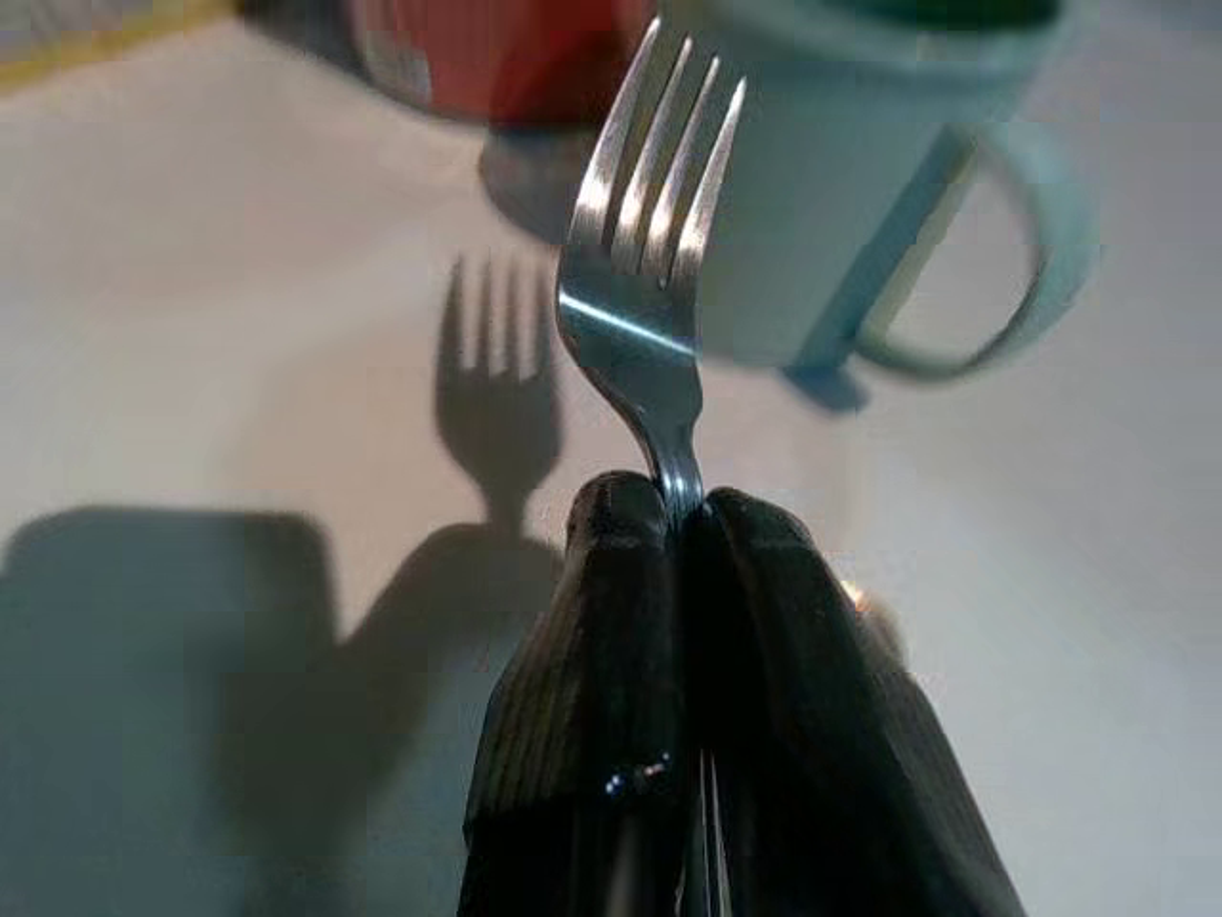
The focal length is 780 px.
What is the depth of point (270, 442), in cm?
17.2
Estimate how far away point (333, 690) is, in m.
0.14
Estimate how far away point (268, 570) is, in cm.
15.5
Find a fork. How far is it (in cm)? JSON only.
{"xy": [642, 211], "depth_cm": 11.8}
